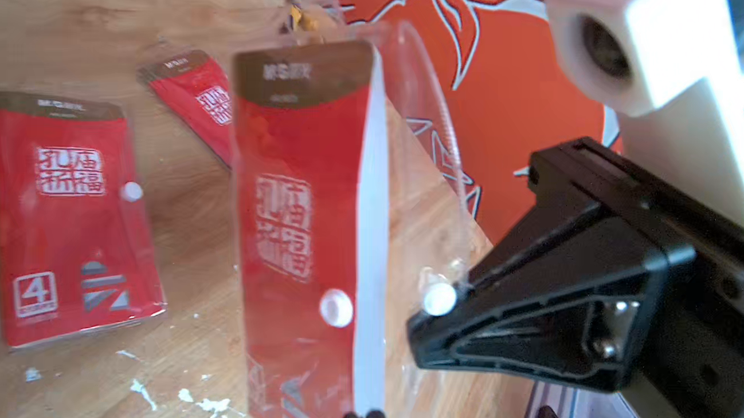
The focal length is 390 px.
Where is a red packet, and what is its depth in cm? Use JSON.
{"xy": [78, 279], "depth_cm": 23.1}
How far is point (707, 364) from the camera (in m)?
0.120
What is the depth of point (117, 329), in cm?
24.0
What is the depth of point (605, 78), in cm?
10.6
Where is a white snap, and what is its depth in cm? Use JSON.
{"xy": [335, 305], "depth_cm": 13.0}
